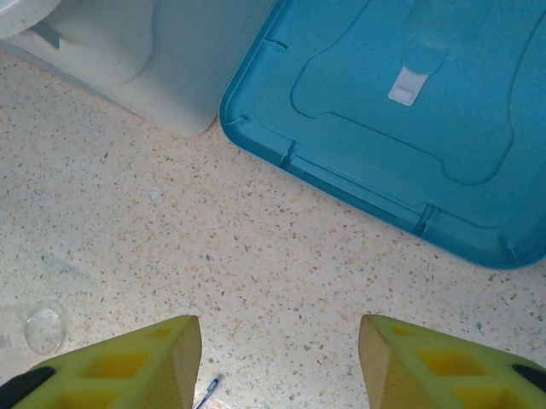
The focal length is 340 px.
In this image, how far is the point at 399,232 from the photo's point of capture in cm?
23.0

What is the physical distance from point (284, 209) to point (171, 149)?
0.11 m

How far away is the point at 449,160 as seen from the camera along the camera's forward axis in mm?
226

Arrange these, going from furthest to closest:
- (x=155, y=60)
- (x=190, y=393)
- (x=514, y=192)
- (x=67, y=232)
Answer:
(x=67, y=232), (x=514, y=192), (x=155, y=60), (x=190, y=393)

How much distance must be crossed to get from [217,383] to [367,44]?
27.5cm

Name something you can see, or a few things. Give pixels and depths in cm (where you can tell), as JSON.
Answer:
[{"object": "blue lid", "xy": [410, 111], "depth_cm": 23.8}, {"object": "beaker", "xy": [43, 331]}]

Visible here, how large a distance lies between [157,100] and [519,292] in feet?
0.82

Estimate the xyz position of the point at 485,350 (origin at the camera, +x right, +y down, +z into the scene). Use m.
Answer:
(0.043, 0.029, 0.068)

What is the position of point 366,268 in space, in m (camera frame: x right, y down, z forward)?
(0.063, 0.042, 0.230)

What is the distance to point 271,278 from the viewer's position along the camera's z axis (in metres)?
0.24

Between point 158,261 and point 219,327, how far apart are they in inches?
2.84

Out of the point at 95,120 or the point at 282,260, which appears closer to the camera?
the point at 282,260

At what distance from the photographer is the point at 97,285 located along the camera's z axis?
10.72 inches

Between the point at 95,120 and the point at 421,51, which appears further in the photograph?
the point at 95,120

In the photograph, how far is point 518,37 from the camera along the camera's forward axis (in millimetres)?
231

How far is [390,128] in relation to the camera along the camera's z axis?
23.9 cm

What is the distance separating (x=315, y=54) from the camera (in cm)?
26.3

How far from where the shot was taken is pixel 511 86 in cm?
22.6
